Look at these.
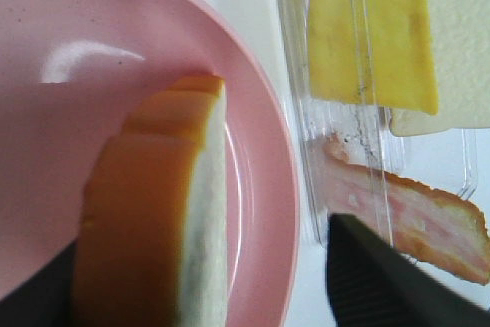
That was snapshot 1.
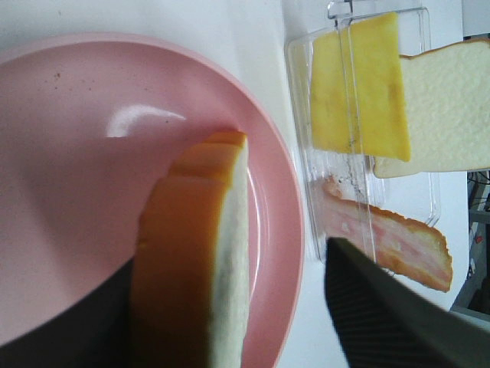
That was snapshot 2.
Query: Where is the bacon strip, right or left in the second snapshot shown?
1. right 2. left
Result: 1. right
